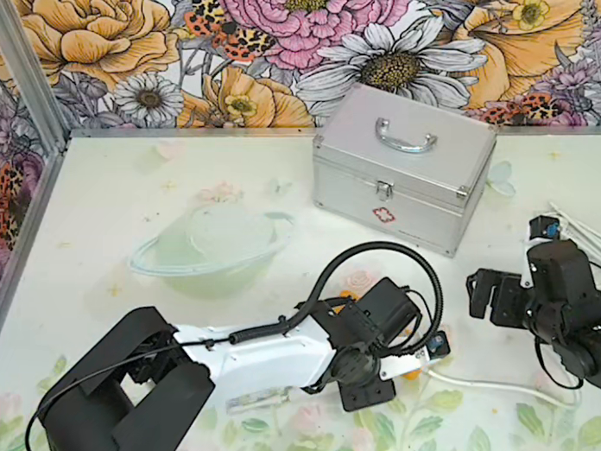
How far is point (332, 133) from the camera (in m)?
1.02
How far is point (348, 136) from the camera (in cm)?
101.9
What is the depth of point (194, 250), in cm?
107.3
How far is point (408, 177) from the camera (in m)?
0.96
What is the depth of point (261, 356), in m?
0.56
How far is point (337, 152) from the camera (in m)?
1.00
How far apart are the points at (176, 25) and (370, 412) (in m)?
0.69
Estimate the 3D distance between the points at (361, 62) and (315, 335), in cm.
63.6
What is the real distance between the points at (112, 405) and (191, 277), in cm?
55.0
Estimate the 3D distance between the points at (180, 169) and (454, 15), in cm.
55.5
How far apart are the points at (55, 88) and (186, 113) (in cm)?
23.7
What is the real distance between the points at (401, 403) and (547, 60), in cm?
64.4
